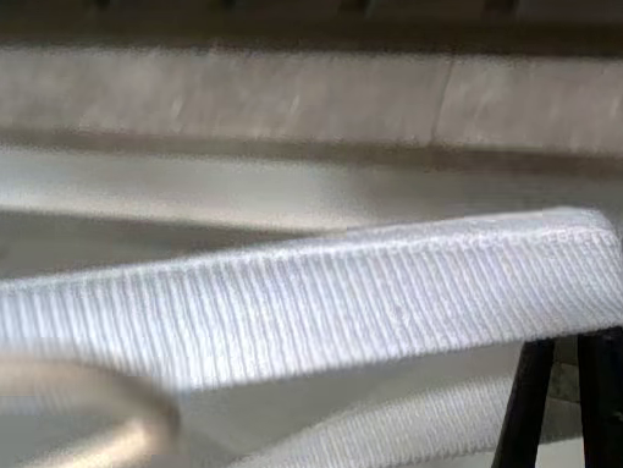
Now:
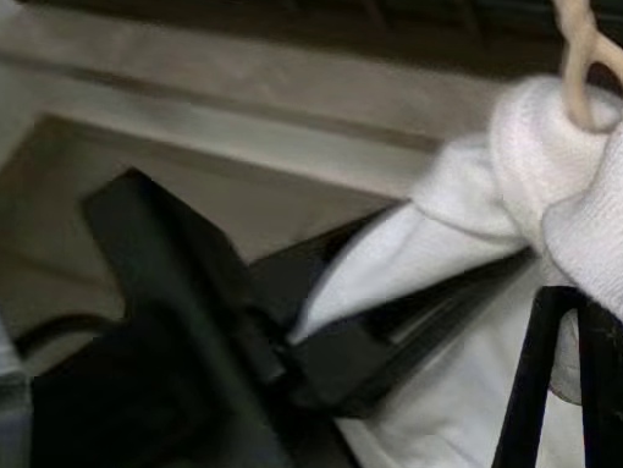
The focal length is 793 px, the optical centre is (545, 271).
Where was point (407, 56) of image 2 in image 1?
[14, 35]
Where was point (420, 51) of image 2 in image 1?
[26, 26]
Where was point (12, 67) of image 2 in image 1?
out of view
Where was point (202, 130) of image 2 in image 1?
out of view
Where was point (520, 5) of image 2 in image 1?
out of view
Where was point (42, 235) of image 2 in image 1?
out of view
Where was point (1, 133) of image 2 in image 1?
out of view
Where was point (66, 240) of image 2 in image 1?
out of view
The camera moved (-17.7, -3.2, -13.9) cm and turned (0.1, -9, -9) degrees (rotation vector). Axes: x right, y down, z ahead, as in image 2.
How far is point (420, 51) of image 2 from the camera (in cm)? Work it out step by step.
Match in image 1: (26, 26)
Lens distortion: small
Corrected for the turn = (26, 26) rotated by (-0.1, 9, 9) degrees = (228, -16)
Disparity in x = 228 - 420 = -192 px
Pixels from centre = 228 - 545 = -317 px
Depth = (focal length * move right - pixels from centre * move ahead) / disparity = (793 * (-17.7) - (-317) * (-13.9)) / (-192) = (-14036.1 - 4406.3) / (-192) = -18442.4 / (-192) = 96.1 cm
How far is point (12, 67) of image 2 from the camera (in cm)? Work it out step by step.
Match in image 1: out of view, so can't triangulate
Depth by eye ≈ 125.1 cm
